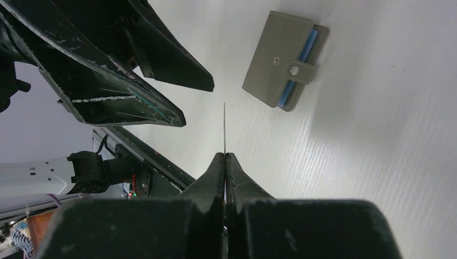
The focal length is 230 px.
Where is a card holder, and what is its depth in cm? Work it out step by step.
Position in the image: (278, 69)
Endpoints: (269, 105), (302, 18)
Size in pixels = sqrt((302 - 269)^2 + (105 - 18)^2) = 93 px
Real size ≈ 10.3 cm
Distance = focal length * real size / size in pixels = 230 * 10.3 / 93 = 25.5 cm
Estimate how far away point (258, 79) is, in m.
0.302
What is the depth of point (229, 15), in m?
0.356
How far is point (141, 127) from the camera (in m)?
0.568
